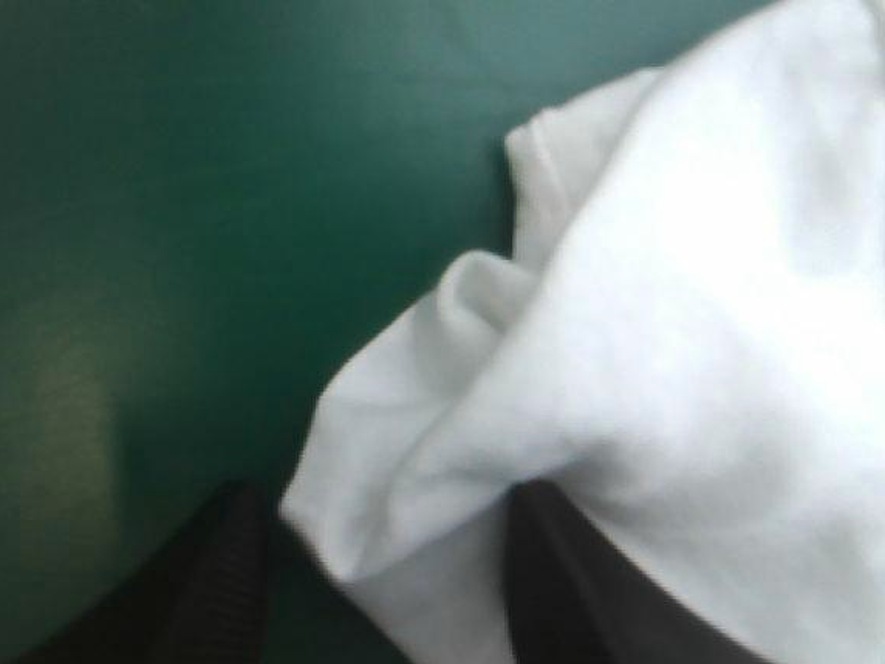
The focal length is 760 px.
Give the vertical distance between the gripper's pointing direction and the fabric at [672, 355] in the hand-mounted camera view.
2.9 centimetres up

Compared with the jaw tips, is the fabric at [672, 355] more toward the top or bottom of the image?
top

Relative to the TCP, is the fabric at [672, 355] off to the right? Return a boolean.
true

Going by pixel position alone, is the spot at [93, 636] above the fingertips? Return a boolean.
false

